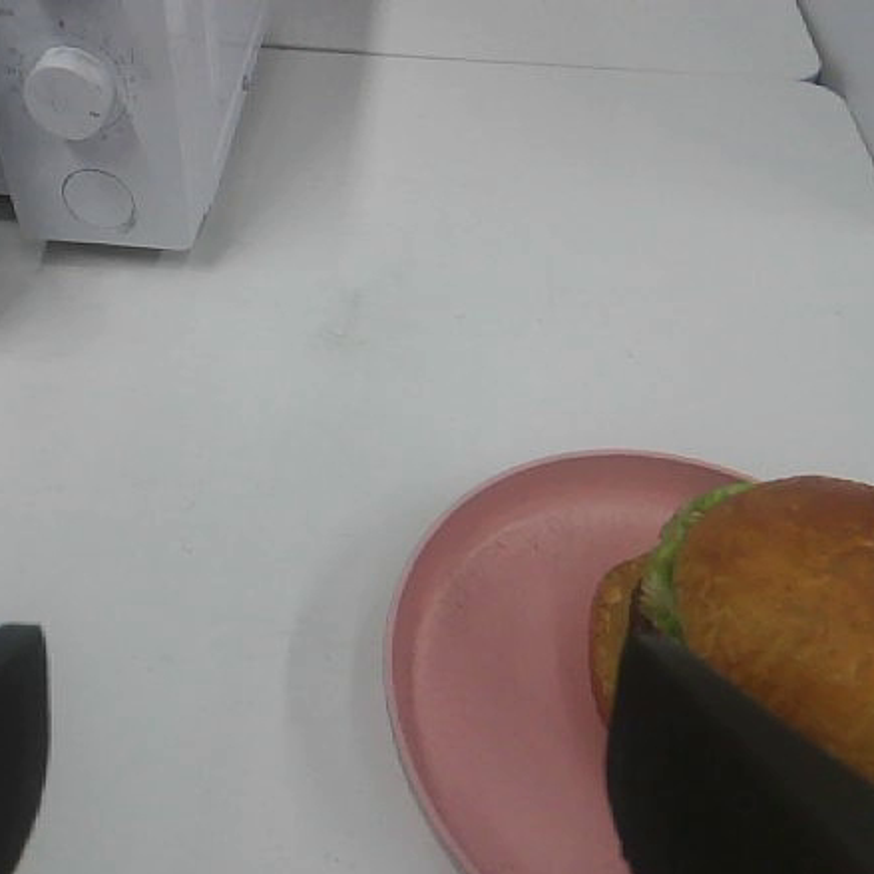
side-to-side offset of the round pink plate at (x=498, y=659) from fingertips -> Probably 65 mm to the right.
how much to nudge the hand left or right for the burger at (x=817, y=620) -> Maybe 135 mm to the right.
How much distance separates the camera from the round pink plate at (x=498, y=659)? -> Roughly 374 mm.
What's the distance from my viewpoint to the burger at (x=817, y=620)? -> The camera is 278 mm from the burger at (x=817, y=620).
